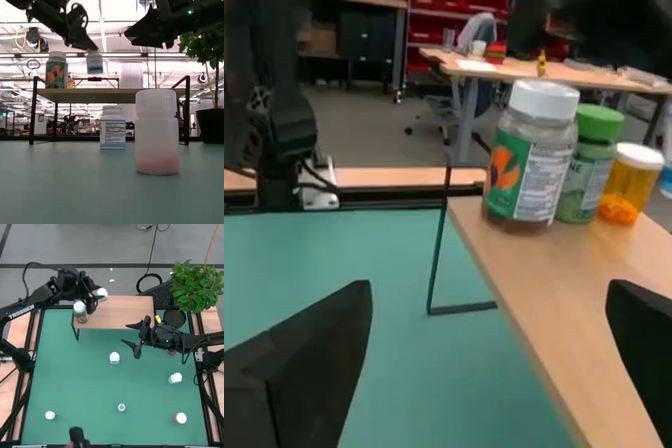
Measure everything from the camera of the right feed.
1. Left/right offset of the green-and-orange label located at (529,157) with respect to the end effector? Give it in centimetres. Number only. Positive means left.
-4.7
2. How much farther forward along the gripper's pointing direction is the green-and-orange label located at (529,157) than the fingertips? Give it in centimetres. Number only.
19.8
